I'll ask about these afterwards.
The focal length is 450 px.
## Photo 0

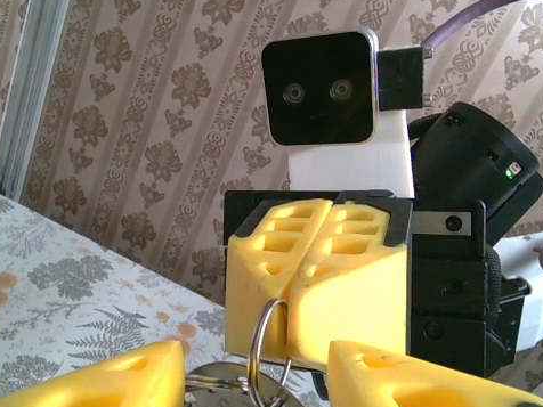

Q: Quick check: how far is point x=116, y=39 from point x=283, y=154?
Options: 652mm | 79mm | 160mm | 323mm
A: 323mm
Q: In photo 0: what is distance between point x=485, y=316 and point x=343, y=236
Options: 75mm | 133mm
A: 75mm
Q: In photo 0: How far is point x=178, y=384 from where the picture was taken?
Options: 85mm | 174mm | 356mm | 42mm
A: 85mm
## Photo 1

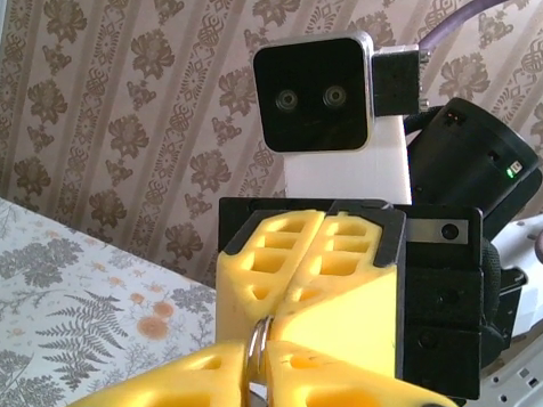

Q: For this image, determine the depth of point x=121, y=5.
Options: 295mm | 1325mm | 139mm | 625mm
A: 625mm
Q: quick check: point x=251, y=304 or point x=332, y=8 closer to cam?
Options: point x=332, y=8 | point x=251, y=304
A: point x=251, y=304
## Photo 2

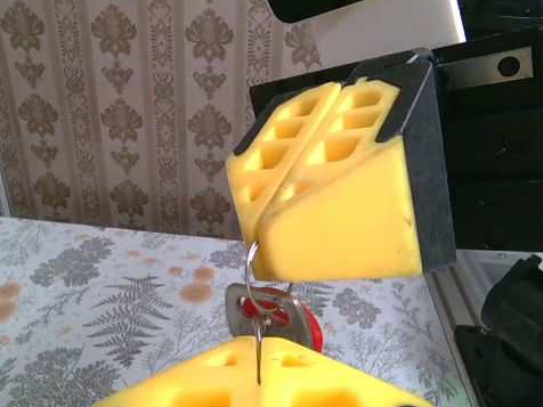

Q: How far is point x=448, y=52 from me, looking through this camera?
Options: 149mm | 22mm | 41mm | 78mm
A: 149mm
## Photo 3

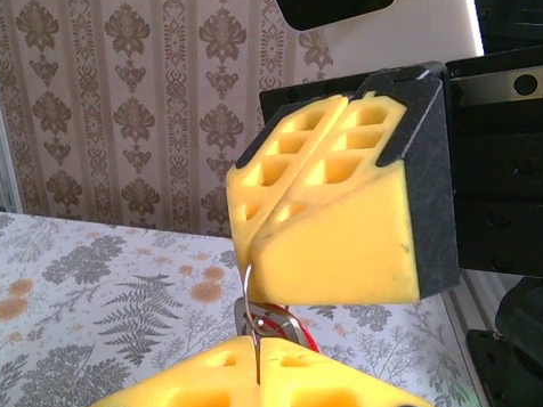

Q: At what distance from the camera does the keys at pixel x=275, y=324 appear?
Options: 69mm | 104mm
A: 104mm
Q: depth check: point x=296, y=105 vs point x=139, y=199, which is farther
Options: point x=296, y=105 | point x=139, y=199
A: point x=139, y=199
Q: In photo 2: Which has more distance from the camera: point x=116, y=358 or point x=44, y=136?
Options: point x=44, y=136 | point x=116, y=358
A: point x=44, y=136
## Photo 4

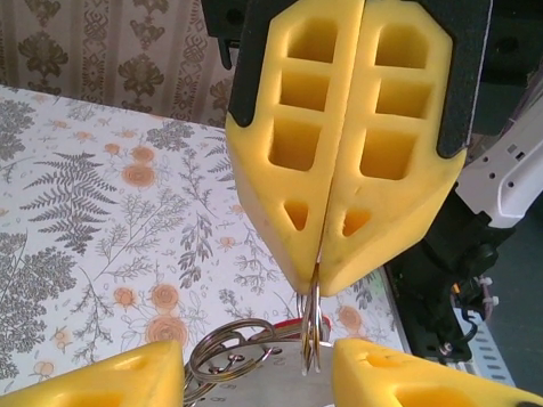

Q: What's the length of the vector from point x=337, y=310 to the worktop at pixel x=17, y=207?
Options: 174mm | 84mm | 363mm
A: 363mm
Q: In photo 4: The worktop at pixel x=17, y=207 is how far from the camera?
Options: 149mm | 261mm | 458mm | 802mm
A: 458mm
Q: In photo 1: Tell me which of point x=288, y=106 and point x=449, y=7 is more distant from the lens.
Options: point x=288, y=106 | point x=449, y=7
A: point x=449, y=7
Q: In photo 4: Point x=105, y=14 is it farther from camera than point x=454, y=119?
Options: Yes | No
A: Yes
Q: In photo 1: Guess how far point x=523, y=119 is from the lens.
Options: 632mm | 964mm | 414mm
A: 632mm
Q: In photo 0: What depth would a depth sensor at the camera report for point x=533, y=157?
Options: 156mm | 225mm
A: 225mm
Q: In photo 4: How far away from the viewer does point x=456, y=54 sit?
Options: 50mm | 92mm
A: 92mm
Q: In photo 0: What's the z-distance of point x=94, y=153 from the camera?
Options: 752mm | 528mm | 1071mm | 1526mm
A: 752mm
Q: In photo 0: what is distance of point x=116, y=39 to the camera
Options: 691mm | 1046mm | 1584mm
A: 691mm
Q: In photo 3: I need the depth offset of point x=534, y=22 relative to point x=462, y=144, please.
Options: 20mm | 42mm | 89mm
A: 42mm
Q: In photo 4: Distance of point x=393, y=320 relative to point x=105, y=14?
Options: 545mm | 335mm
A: 545mm
